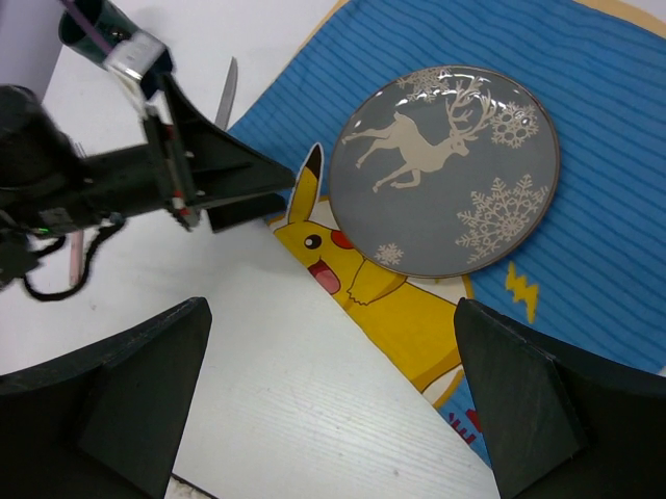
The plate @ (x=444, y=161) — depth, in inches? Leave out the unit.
15.6
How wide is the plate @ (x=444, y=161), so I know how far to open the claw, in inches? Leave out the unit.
8.2
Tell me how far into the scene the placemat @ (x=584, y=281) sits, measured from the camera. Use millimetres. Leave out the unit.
332
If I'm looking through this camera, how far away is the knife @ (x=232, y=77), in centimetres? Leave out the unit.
53.9
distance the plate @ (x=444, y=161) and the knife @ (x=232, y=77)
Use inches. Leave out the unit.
12.3
